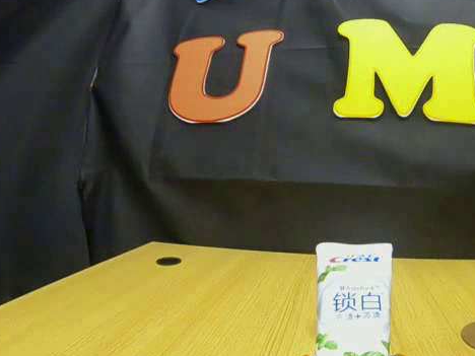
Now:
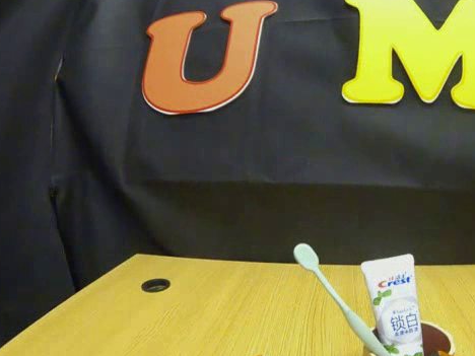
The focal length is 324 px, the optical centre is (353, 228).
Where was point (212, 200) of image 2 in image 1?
[222, 195]
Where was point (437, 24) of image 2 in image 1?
[413, 51]
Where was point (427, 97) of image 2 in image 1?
[403, 112]
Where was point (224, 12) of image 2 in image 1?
[240, 38]
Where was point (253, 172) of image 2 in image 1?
[257, 172]
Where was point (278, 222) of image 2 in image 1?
[277, 215]
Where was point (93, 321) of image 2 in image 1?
[113, 280]
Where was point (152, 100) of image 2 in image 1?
[177, 111]
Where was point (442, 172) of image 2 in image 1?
[414, 175]
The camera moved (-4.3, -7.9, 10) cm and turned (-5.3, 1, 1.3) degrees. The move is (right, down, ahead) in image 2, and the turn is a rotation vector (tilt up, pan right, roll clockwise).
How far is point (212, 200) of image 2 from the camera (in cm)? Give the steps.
Same point in image 1: (222, 195)
Lens distortion: too large to triangulate
Estimated depth ≈ 56.0 cm
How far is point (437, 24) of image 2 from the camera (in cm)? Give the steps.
Same point in image 1: (413, 51)
Lens distortion: too large to triangulate
Estimated depth ≈ 48.1 cm
